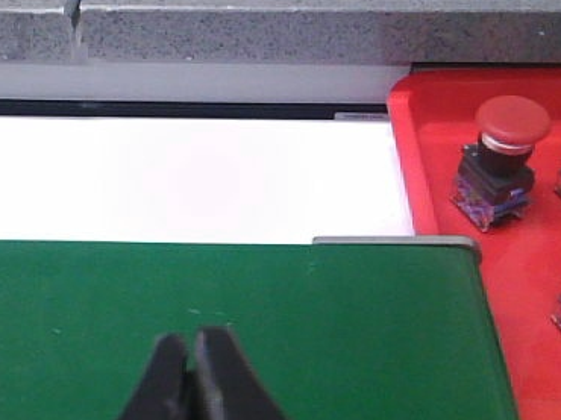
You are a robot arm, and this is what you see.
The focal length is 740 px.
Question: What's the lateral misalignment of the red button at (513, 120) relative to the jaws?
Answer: right by 16.9 centimetres

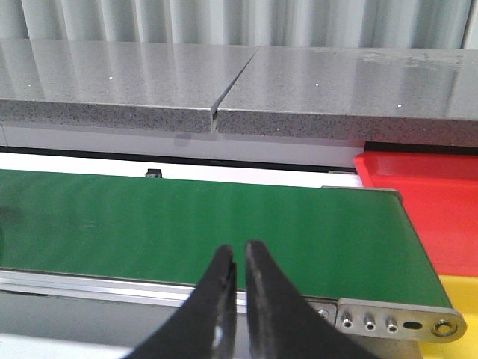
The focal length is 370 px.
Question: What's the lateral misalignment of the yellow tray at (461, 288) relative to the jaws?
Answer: right by 19.0 centimetres

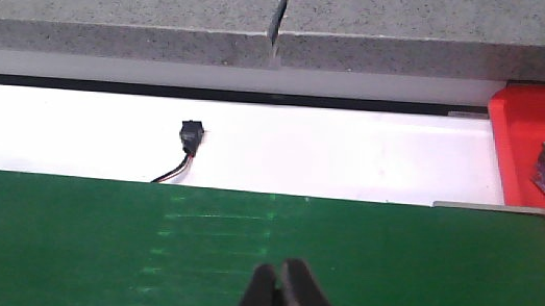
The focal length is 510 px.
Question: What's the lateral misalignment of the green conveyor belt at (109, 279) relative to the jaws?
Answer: left by 11.3 centimetres

